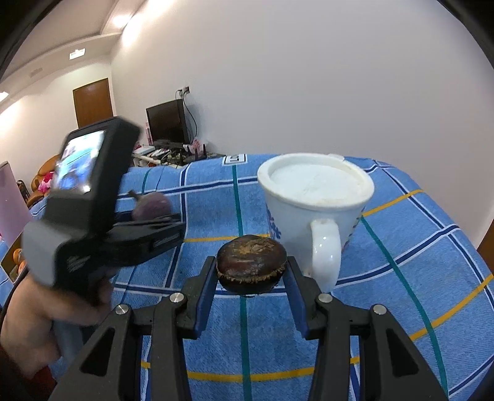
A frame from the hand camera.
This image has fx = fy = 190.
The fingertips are 2.1 in off the table.
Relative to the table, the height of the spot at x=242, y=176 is 2.0 in.
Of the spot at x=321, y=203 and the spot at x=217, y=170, the spot at x=217, y=170 is lower.
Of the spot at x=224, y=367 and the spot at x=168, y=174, the spot at x=168, y=174 is higher.
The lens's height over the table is 6.1 in.
